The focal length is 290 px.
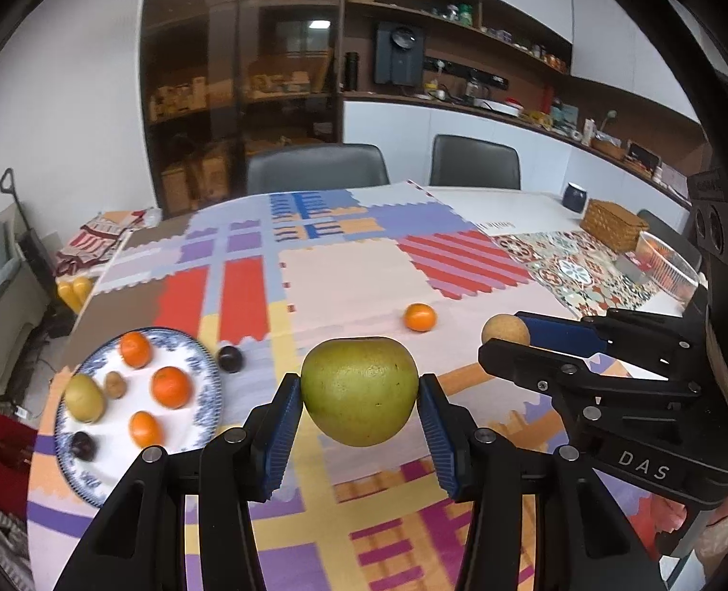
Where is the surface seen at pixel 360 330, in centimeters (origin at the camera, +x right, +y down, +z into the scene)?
(-0.4, 3.9, 31.9)

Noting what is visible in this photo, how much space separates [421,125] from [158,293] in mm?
1195

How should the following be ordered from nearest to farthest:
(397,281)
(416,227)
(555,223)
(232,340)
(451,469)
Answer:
(451,469) < (232,340) < (397,281) < (416,227) < (555,223)

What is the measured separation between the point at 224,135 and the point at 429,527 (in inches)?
54.82

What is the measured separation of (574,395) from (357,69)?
151.0 centimetres

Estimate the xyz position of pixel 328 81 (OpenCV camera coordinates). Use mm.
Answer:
(-143, -898, 986)

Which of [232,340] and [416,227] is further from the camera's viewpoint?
[416,227]

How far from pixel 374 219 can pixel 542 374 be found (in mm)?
485

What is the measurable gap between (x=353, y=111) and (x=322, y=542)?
1.238 meters

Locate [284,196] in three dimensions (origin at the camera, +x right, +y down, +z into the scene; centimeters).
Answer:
(-18.6, -23.5, 64.9)

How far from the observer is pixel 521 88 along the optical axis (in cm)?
148.3

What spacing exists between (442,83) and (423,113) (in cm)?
56.9

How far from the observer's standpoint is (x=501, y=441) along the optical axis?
0.072 metres

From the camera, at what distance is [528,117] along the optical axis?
1.507 meters

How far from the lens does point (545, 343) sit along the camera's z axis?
142mm

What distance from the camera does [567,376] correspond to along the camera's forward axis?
9.3 cm

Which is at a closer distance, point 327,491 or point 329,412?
point 329,412

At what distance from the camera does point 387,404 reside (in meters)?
0.100

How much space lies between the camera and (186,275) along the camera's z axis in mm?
387

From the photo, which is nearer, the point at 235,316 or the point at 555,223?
the point at 235,316

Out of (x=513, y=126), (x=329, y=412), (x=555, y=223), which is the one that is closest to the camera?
(x=329, y=412)

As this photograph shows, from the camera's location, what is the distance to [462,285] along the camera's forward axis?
15.64 inches

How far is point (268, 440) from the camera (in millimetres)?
74
